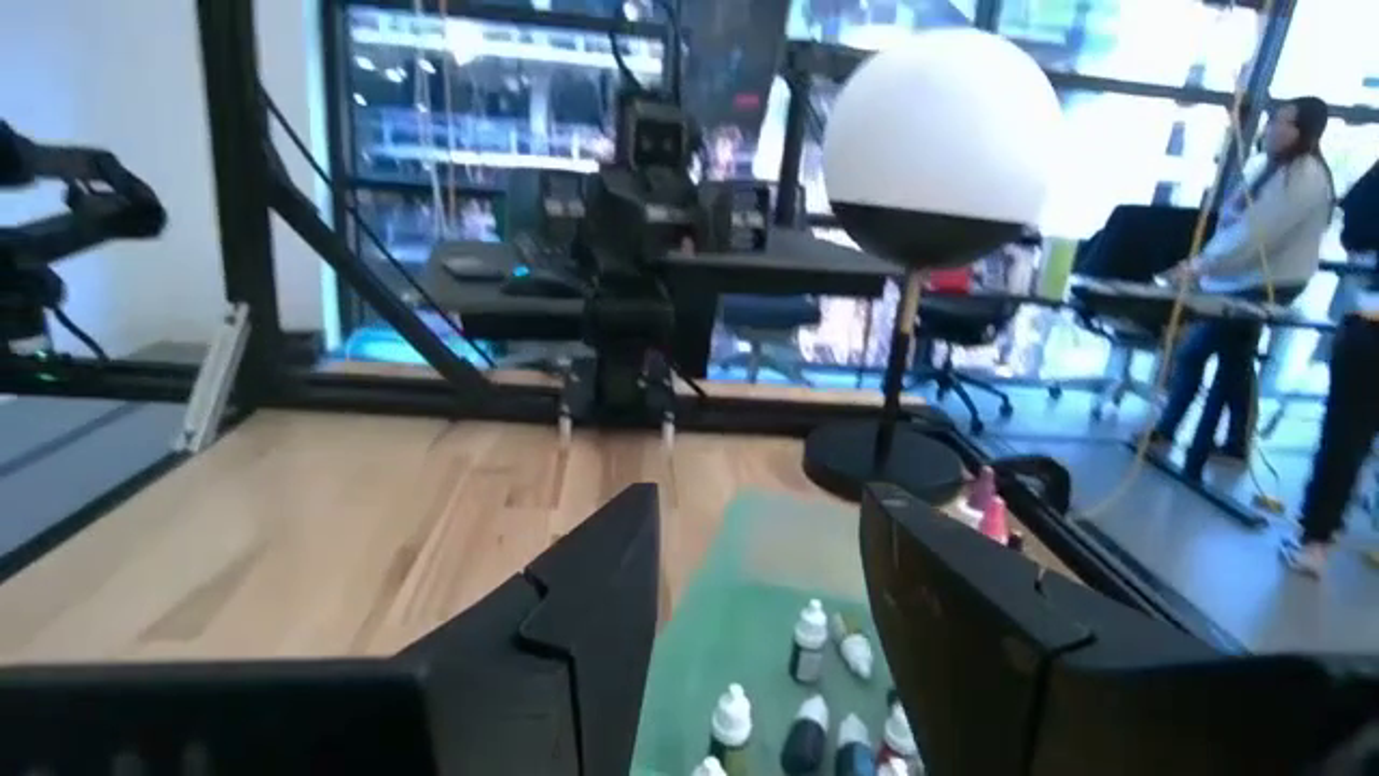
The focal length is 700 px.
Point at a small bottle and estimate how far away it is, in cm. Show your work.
Pixel: (811, 626)
Endpoints: (803, 682), (815, 599)
Apparent size = sqrt((815 - 803)^2 + (682 - 599)^2) = 84 px
Actual size: about 4.9 cm
Distance = focal length * actual size / apparent size = 700 * 4.9 / 84 = 40.8 cm
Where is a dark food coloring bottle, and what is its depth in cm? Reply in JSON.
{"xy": [735, 708], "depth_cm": 32.7}
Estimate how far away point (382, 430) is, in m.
0.689
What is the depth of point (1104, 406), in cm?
366.2
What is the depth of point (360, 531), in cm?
50.8
